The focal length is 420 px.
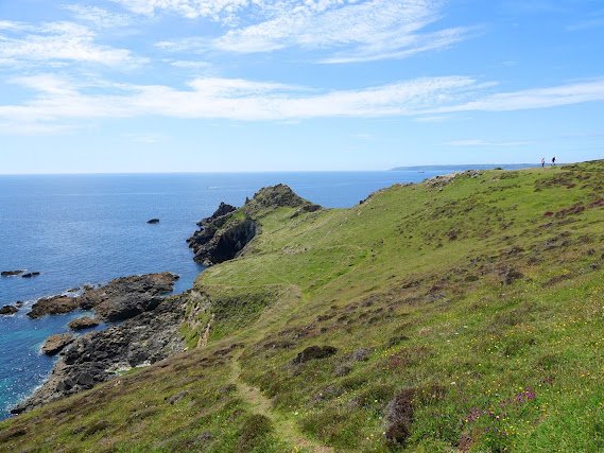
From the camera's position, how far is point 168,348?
70236 millimetres

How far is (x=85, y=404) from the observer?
43.0 metres

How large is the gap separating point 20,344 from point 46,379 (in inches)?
686

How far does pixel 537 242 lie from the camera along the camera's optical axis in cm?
4982

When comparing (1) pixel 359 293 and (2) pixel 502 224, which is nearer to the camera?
(1) pixel 359 293

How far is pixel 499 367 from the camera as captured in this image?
18470mm

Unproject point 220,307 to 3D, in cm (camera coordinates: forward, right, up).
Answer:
(7204, -1393, -1384)

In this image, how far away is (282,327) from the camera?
173ft

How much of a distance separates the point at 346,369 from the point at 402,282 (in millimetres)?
29988

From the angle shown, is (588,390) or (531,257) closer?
(588,390)

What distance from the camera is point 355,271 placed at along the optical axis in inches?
2888

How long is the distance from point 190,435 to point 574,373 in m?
19.3

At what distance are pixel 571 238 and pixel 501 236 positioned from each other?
16726 millimetres

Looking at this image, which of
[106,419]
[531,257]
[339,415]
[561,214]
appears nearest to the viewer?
[339,415]

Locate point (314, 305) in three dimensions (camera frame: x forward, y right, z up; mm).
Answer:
(59151, 1832, -11149)

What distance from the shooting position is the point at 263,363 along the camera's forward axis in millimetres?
34893

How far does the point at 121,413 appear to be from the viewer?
35018 mm

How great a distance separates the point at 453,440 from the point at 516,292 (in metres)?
17.8

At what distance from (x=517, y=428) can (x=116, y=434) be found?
27044 millimetres

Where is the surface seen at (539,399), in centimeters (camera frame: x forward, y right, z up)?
(1494, 864, -630)

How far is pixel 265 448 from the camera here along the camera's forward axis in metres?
19.1

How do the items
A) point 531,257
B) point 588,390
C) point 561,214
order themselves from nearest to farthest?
point 588,390 < point 531,257 < point 561,214

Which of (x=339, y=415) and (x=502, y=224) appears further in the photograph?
(x=502, y=224)
